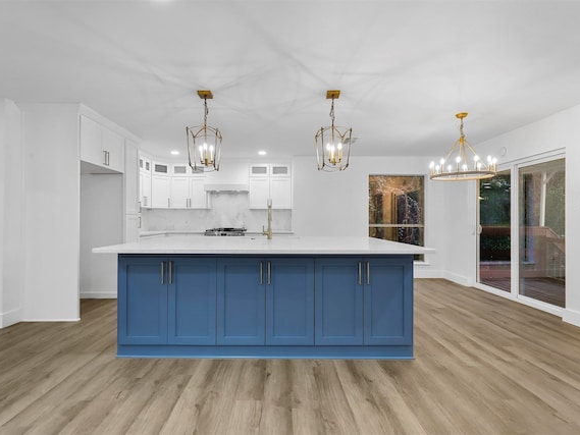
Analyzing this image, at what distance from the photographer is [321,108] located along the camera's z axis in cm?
385

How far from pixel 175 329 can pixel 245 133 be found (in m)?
3.07

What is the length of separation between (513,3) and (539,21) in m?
0.34

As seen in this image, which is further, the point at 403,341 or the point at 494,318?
the point at 494,318

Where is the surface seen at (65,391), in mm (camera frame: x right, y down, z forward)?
(-1513, 1176, 2208)

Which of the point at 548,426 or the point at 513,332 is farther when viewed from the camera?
the point at 513,332

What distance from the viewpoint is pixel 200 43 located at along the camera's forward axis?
2.43 meters

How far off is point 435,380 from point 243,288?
162 cm

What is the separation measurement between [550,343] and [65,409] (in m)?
4.02

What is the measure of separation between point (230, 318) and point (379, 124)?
3206 millimetres

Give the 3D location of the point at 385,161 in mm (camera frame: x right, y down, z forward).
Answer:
(1903, -1115, 6708)

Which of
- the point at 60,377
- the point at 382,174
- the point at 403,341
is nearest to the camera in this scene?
the point at 60,377

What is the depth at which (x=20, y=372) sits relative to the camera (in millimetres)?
2474

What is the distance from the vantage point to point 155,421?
1910 millimetres

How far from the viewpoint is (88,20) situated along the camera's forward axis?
2153mm

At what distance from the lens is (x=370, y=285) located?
287 cm

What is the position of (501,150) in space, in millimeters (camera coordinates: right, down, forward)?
(3200, -1020, 5168)

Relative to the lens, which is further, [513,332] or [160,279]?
[513,332]

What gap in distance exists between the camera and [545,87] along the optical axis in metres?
3.31

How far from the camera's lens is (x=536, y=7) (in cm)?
209

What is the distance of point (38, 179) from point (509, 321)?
561 cm

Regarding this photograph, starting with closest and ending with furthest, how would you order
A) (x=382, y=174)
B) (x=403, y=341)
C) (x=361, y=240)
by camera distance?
(x=403, y=341) < (x=361, y=240) < (x=382, y=174)

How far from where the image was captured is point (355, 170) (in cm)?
666
